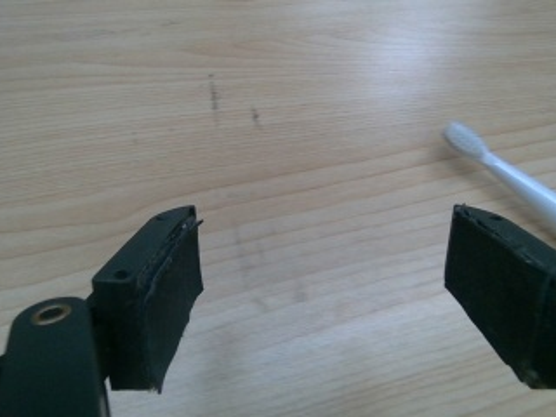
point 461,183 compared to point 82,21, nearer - point 461,183
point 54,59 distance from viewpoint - 22.7 cm
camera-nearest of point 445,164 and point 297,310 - point 297,310
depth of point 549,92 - 22.2 cm
